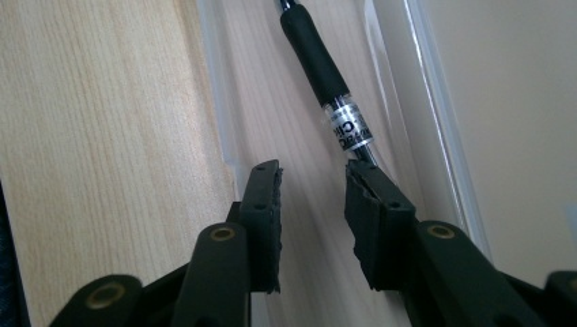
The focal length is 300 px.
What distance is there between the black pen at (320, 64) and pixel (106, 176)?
9.1 centimetres

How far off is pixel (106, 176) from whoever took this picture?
11.4 centimetres

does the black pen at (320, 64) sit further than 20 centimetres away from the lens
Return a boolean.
false

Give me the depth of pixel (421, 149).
11.6 centimetres

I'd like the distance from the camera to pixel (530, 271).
11.1 centimetres

